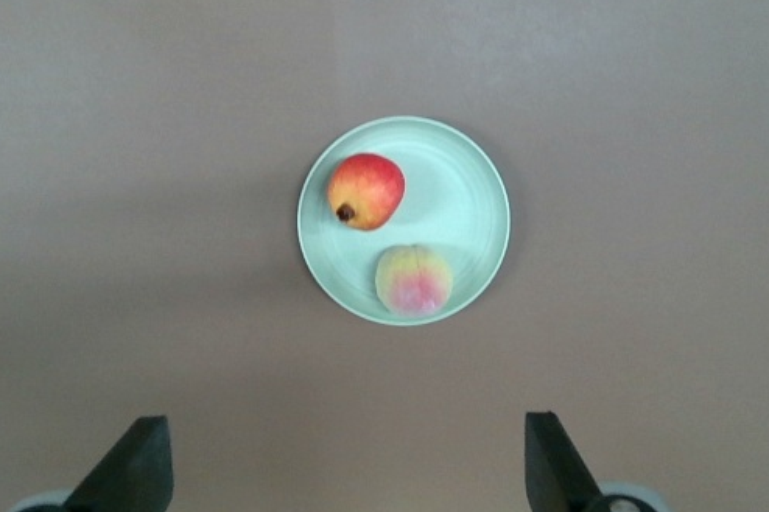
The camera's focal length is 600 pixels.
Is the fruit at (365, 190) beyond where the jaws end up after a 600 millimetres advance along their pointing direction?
Nope
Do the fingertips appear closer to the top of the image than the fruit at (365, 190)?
Nope
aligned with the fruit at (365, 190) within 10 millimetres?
Nope
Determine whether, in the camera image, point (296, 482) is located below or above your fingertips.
Below
